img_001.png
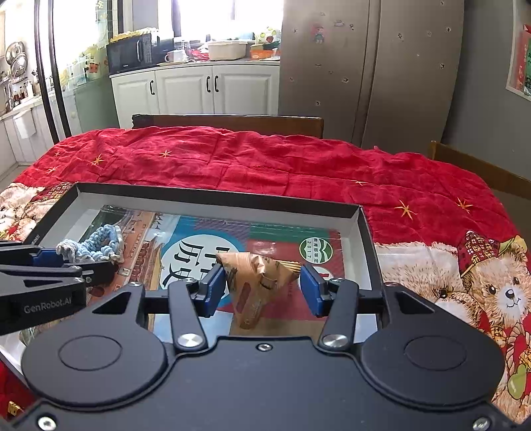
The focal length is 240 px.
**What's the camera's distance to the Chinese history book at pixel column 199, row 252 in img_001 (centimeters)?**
20.9 centimetres or so.

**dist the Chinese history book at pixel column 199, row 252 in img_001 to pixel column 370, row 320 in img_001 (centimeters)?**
Estimated: 14.9 centimetres.

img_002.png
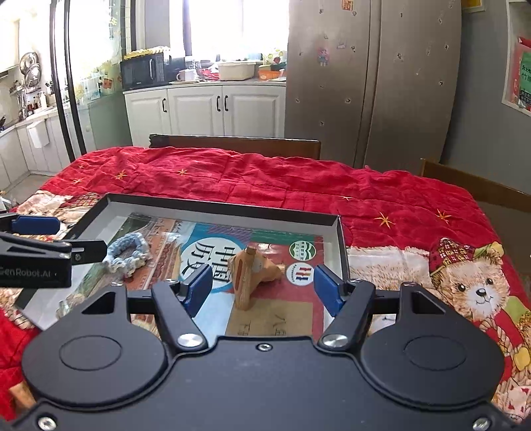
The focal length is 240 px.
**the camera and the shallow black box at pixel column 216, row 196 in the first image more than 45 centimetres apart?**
No.

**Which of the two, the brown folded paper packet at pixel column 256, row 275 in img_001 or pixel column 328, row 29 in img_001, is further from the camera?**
Pixel column 328, row 29 in img_001.

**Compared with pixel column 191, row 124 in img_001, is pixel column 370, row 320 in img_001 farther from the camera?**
No.

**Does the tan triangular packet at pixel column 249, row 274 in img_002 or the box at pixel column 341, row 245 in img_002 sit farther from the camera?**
The box lies farther out.

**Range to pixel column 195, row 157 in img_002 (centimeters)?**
Depth: 47.6 centimetres.

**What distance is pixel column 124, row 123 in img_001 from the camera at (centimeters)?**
Maybe 173.1 centimetres.

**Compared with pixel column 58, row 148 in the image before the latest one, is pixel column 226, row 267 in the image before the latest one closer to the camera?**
Yes.

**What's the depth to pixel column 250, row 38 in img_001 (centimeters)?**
It's 150.8 centimetres away.

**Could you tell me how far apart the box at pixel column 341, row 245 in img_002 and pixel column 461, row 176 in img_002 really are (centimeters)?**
About 51.2 centimetres, straight-line.

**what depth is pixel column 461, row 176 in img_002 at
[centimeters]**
Estimated at 48.6 centimetres.

